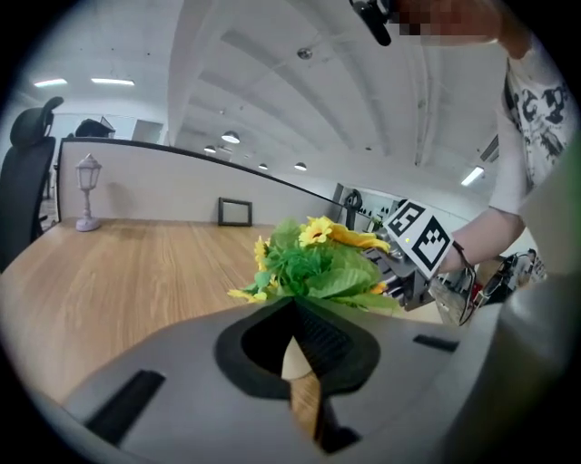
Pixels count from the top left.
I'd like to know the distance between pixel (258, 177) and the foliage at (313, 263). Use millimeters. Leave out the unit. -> 570
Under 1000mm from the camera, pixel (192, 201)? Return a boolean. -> true
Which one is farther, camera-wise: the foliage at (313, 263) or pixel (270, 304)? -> foliage at (313, 263)
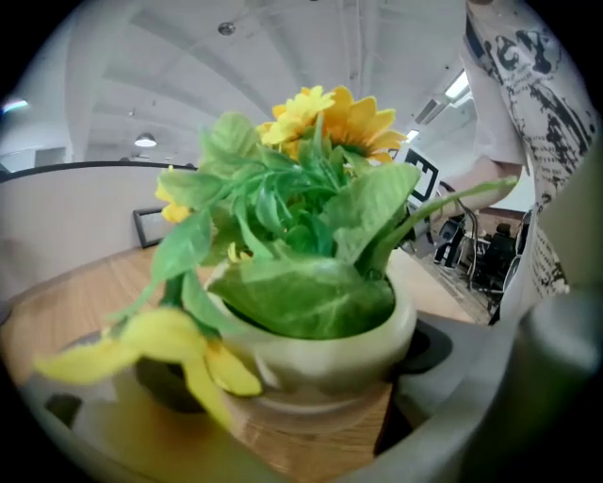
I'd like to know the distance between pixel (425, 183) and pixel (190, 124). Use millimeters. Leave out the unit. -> 5957
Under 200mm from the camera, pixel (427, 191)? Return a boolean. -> true
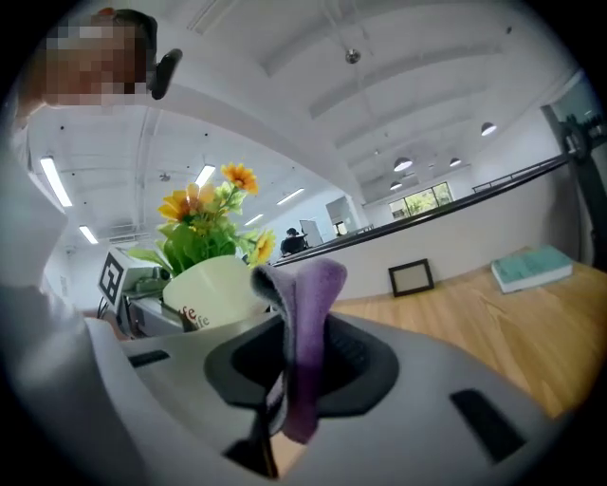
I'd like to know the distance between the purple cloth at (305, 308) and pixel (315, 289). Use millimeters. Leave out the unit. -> 12
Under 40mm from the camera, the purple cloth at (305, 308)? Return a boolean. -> false
